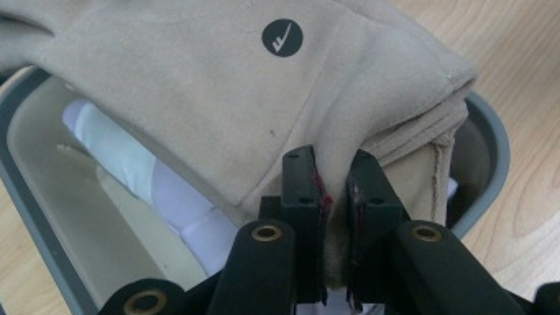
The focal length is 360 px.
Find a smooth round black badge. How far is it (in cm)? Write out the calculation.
Position in the image: (281, 38)
Edge pixels: (269, 51), (296, 24)
Apparent size = sqrt((296 - 269)^2 + (51 - 24)^2) = 38 px
True size ≈ 1.5 cm
Depth = focal length * true size / apparent size = 360 * 1.5 / 38 = 14.2 cm
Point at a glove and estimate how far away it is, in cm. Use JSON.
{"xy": [250, 63], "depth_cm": 13.3}
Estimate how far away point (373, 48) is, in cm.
11.8
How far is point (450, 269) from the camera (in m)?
0.061
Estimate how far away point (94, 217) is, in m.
0.254
